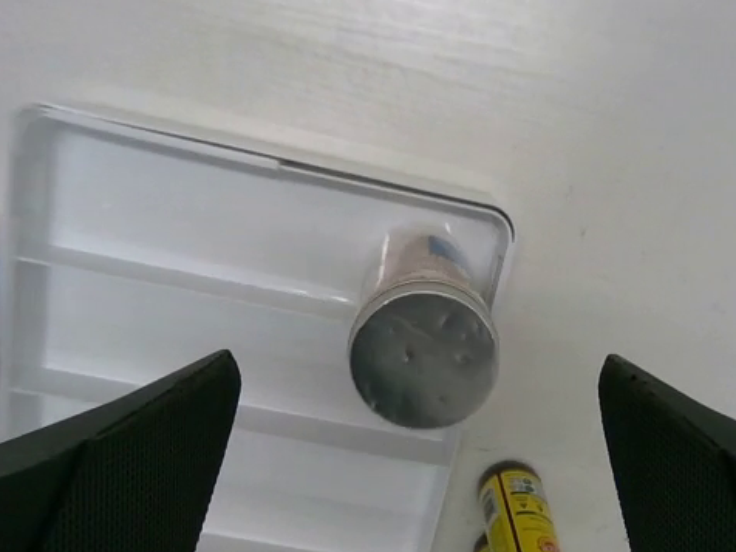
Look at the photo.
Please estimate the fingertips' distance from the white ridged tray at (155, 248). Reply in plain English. The white ridged tray at (155, 248) is 27.0 cm away.
